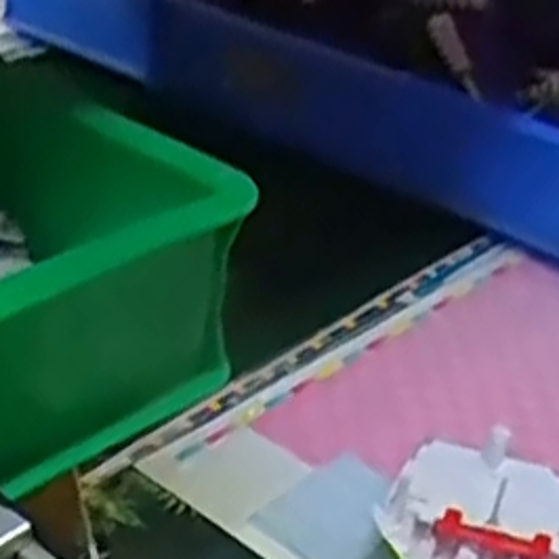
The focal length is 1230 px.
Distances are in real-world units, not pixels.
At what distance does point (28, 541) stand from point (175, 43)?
1.944 ft

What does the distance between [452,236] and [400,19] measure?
26.9 centimetres

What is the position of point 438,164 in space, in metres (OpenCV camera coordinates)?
(0.096, -0.068, 0.755)

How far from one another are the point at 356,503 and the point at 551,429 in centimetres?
12.4

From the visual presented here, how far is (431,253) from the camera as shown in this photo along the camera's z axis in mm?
802

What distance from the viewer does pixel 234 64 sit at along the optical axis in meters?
0.828

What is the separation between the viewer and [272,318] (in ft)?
3.077

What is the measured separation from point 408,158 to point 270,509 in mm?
308

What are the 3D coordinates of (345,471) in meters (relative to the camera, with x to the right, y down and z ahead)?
(0.030, 0.087, 0.554)

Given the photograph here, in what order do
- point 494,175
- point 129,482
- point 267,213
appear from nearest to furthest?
point 129,482 → point 494,175 → point 267,213

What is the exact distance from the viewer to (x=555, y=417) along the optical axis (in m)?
0.615

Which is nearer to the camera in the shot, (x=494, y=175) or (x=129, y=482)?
(x=129, y=482)

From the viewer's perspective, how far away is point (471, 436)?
1.901 ft

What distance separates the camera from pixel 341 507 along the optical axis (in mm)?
535

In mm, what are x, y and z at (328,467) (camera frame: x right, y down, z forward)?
(23, 86, 556)

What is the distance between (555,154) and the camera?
0.693 meters

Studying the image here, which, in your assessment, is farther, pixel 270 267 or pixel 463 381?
pixel 270 267

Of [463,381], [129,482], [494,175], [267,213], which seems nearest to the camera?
[129,482]

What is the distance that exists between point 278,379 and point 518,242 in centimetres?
20.0

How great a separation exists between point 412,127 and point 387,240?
0.097 metres

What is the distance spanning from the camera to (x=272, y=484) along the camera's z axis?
21.49 inches

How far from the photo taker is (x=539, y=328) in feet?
2.228

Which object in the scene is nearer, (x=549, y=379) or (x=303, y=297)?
(x=549, y=379)
